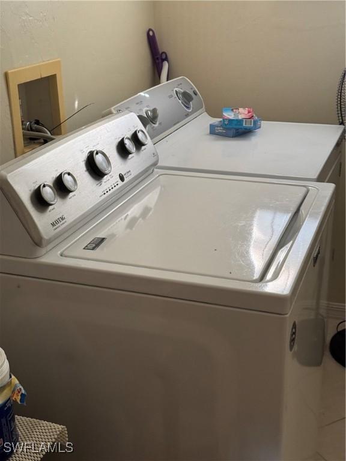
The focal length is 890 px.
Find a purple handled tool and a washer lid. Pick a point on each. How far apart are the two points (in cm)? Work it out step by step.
Purple handled tool: at (155, 50), depth ~ 302.3 cm
Washer lid: at (194, 227), depth ~ 204.6 cm
Offset in the image plane ~ 61.6 cm
Depth offset = 302.3 - 204.6 = 97.7 cm
Distance = sqrt(offset in the image plane**2 + depth offset**2) = sqrt(61.6**2 + 97.7**2) = 115.5 cm
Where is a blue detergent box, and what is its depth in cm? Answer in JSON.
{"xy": [229, 130], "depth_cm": 264.5}
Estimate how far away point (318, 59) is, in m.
2.913
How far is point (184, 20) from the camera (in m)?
3.001
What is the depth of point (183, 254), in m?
1.943
